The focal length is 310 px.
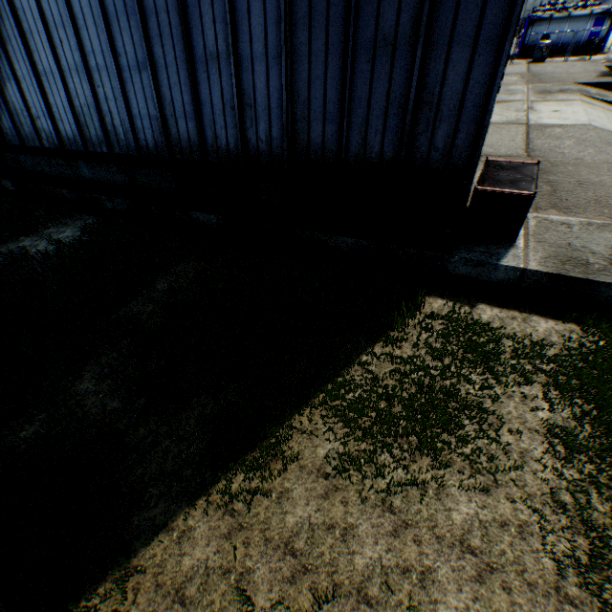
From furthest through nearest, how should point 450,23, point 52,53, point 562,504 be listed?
1. point 52,53
2. point 450,23
3. point 562,504

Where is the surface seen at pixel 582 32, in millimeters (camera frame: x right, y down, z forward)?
(25275, -24925, 27938)

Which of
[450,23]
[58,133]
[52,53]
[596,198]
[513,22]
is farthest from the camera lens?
[58,133]

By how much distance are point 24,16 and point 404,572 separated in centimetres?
1728

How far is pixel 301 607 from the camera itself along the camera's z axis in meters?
3.58

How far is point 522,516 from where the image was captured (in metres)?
4.00

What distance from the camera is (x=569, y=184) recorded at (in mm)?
9117

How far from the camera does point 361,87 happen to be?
6457 mm

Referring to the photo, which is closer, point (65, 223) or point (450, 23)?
point (450, 23)

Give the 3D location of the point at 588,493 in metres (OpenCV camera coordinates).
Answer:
(3.72, 2.47, 4.02)

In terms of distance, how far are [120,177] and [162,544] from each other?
11.9 m

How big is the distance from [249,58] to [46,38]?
7.71 m

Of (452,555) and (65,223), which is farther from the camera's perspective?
(65,223)

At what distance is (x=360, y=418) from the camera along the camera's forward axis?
514 cm

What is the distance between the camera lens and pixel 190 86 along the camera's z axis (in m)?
8.12

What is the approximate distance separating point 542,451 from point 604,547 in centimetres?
116

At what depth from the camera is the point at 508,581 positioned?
11.7 feet

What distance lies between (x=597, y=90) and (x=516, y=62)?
1494cm

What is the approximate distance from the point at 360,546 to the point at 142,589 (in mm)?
2794

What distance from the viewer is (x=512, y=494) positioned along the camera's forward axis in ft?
13.8

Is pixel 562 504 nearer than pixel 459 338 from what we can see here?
Yes

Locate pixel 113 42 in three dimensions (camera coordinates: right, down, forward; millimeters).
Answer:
(-5500, -7520, 8734)

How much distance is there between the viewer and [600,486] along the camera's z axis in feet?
13.3
